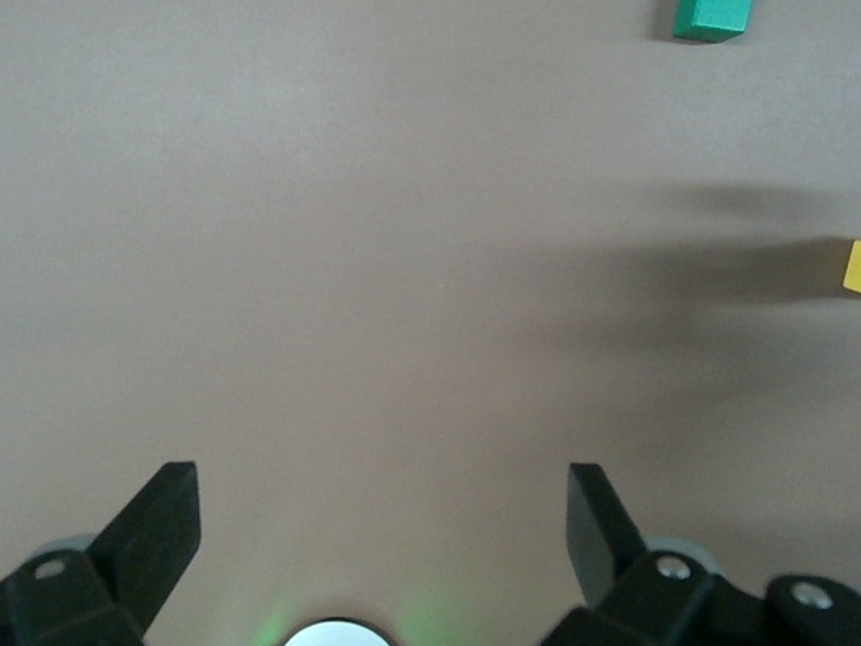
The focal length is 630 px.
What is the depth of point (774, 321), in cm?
65.1
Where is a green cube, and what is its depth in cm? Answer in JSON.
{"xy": [716, 0], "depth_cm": 55.0}
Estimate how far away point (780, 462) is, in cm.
67.7
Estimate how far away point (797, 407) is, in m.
0.666
